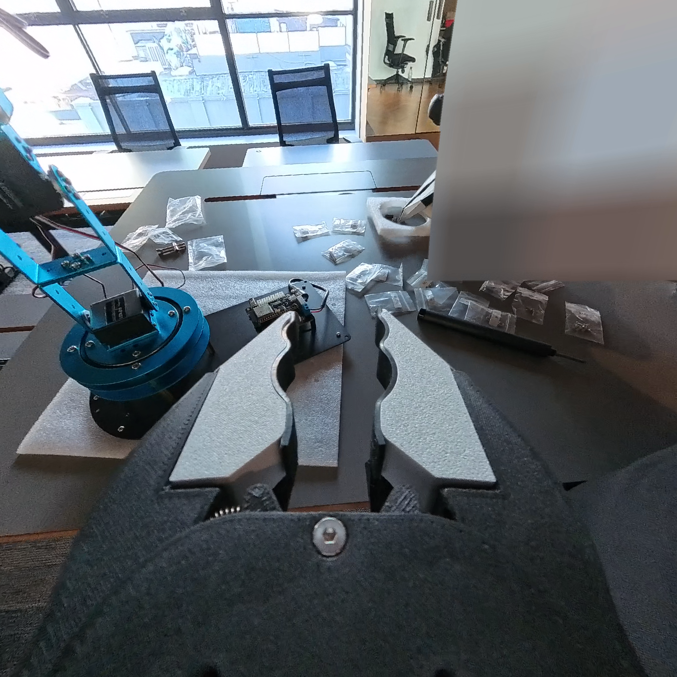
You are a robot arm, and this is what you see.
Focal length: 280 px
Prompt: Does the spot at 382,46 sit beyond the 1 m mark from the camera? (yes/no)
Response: yes

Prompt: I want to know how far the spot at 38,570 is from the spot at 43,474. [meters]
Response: About 1.336 m, straight-line.

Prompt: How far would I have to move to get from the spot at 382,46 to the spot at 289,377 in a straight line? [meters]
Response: About 3.165 m.

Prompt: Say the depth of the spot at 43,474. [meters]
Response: Its depth is about 0.266 m.

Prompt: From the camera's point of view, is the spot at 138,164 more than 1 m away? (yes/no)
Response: yes

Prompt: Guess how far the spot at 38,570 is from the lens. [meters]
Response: Approximately 1.037 m.

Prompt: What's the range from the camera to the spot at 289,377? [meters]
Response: 0.109 m or so.

